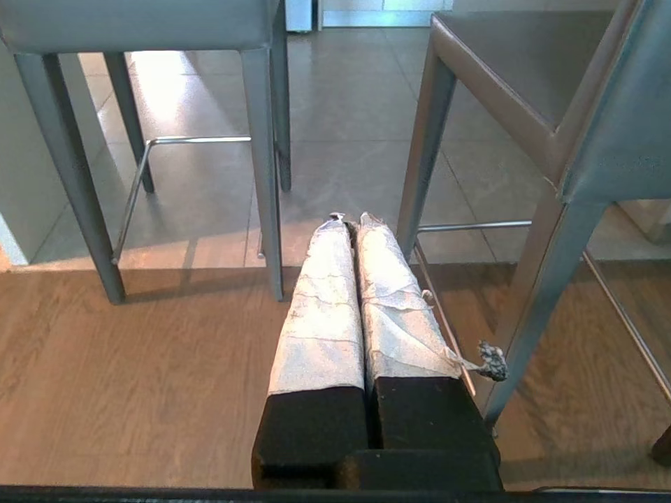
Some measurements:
Estimate how far from the lens the spot at [404, 40] is.
Answer: From where the picture was taken, the spot at [404, 40] is about 2.170 m away.
If you stretched a string from the spot at [135, 76] straight to the spot at [7, 261], how long would it be?
Answer: From the spot at [135, 76] to the spot at [7, 261] it is 1.114 m.
How much is the distance from the spot at [404, 40] to the spot at [218, 198]?
Answer: The direct distance between the spot at [404, 40] and the spot at [218, 198] works out to 1.431 m.
Let me know the depth of the spot at [88, 412].
Answer: The camera is separated from the spot at [88, 412] by 0.754 m.
